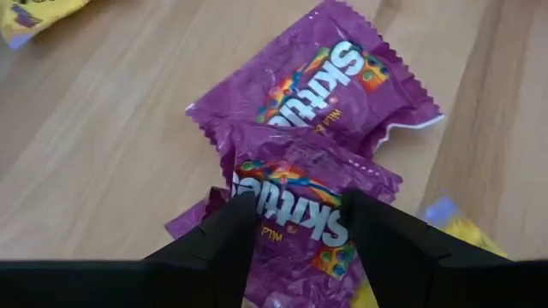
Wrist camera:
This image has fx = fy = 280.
From the wrist camera's view, which side of the yellow candy packet at 27,15 faces away from the gripper: right or left?
Answer:
left
If my eyes are on the yellow candy packet at 27,15 and I'm where the camera is, should I glance right or left to spot the purple crinkly candy packet at 328,80?
Answer:
right
